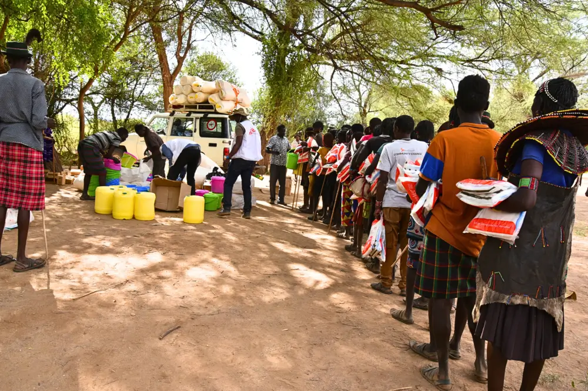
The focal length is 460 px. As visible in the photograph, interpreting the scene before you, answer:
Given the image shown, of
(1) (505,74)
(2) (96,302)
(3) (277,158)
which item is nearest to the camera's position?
(2) (96,302)

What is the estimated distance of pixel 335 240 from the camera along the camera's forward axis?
7.08m

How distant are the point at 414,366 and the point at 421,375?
12 centimetres

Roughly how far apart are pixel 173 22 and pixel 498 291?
41.7 feet

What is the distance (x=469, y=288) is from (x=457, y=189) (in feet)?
2.11

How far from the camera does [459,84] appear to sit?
9.04 ft

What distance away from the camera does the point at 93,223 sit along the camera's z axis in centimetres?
647

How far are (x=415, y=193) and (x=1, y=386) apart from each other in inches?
104

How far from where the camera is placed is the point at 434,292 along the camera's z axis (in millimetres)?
2783

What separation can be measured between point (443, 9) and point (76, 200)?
22.7ft

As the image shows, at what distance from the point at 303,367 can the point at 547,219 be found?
171cm

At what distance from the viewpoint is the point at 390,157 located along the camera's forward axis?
4.39 meters

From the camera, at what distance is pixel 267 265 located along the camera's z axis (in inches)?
206

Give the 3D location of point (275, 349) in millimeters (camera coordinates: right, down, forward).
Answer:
(-128, 1069, 3174)

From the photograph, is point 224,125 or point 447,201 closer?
point 447,201

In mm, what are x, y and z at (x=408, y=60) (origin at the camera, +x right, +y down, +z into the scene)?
(2074, -2458, 8312)

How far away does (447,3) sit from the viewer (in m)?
6.82

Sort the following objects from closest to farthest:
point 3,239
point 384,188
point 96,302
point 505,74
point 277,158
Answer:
point 96,302 < point 384,188 < point 3,239 < point 505,74 < point 277,158

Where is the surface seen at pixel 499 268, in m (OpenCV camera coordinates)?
(1.00, 0.35, 2.23)

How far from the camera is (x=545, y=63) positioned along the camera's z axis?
24.2 ft

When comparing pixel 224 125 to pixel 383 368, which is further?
pixel 224 125

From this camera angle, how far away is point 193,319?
353cm

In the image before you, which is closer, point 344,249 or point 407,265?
point 407,265
